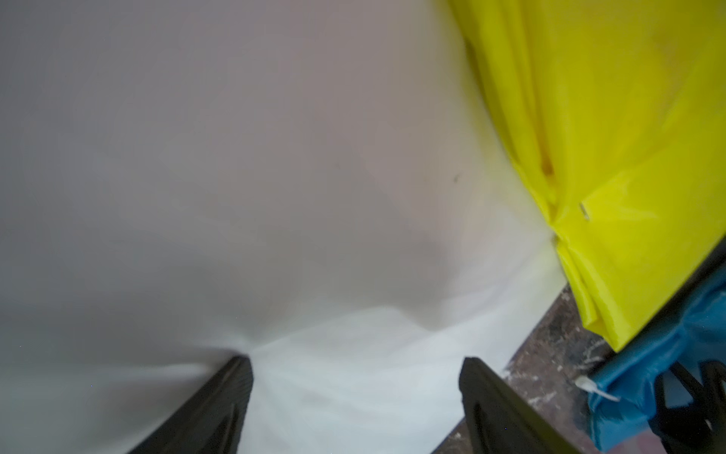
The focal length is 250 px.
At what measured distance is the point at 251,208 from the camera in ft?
0.298

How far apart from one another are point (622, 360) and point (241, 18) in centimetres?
38.9

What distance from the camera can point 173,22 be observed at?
6.6cm

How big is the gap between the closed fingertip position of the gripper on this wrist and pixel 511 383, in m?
0.191

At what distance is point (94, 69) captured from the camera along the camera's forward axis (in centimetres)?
6.4

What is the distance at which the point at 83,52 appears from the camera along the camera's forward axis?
0.062m

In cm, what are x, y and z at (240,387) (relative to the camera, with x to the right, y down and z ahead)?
(-4.0, 5.3, 8.9)

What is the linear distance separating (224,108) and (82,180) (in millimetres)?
43

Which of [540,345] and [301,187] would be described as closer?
[301,187]

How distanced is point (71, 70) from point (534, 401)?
0.362 meters

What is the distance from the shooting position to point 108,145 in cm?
7.1

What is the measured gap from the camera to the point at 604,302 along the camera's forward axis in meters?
0.135

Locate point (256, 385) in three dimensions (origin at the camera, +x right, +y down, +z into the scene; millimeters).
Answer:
(-47, 72, 122)

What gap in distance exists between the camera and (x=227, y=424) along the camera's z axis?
0.268ft

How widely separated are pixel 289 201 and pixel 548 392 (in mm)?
308

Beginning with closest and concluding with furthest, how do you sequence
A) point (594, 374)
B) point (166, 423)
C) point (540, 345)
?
1. point (166, 423)
2. point (540, 345)
3. point (594, 374)

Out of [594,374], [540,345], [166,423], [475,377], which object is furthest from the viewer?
[594,374]

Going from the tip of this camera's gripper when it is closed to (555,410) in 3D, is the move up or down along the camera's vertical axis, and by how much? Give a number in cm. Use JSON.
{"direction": "down", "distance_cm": 13.6}

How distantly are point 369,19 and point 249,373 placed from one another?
12.3 cm

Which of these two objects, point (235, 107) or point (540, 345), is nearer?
point (235, 107)

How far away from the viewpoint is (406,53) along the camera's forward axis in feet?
0.288

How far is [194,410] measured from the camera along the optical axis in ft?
0.223

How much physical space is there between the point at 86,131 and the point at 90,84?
0.038ft

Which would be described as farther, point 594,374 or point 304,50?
point 594,374

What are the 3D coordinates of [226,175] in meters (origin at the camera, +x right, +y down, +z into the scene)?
(-0.043, -0.016, 0.084)

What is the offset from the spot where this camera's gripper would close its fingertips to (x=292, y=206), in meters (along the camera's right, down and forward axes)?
(-0.024, -0.057, 0.000)

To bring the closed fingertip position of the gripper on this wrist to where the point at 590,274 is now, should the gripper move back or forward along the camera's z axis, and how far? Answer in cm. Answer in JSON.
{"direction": "forward", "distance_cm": 3.7}
